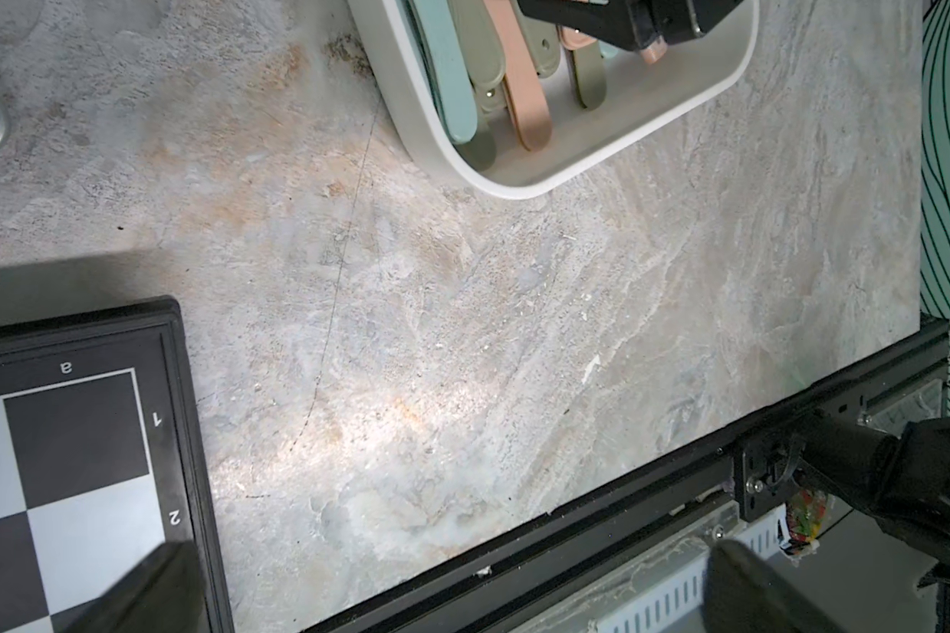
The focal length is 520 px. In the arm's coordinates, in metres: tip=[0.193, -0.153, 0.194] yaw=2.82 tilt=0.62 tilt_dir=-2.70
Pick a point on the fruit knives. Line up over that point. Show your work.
Fruit knives: pixel (523, 97)
Going straight down, the gripper lands at: (276, 360)
Error right in the image ≈ 0.134 m
Error up in the image ≈ 0.132 m
Image right, in the arm's axes = (cos(yaw), sin(yaw)) = (cos(2.82), sin(2.82)) = (-0.949, 0.316)
Image up, in the arm's axes = (-sin(yaw), cos(yaw)) = (-0.316, -0.949)
Move = error right * image right + error up * image up = 0.134 * (-0.949, 0.316) + 0.132 * (-0.316, -0.949) = (-0.169, -0.083) m
New position = tip + move = (0.193, -0.153) + (-0.169, -0.083) = (0.024, -0.236) m
Distance to move = sqrt((-0.169)^2 + (-0.083)^2) = 0.188 m
Lined up before the move (within 0.02 m)? 0.188 >= 0.02, so no
